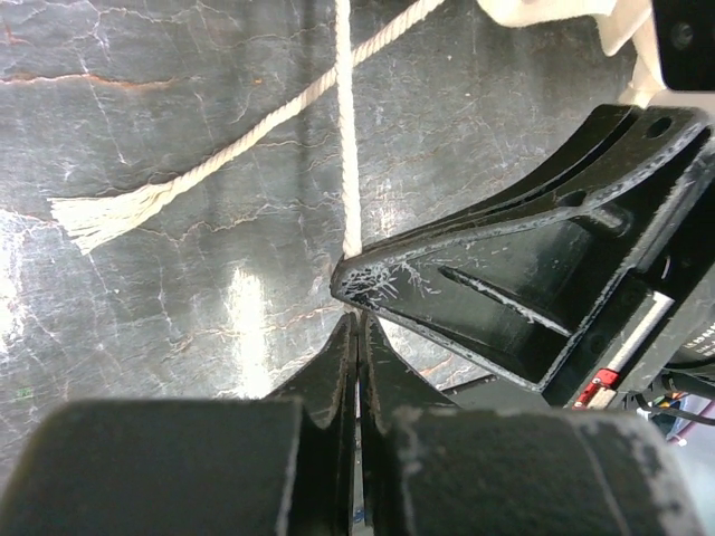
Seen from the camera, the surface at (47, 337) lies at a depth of 0.177 meters.
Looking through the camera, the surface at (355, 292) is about 0.146 meters away.
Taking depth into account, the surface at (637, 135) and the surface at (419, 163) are 0.144 meters apart.
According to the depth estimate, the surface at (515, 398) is 0.340 meters from the camera.
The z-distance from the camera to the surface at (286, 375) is 0.237 meters.
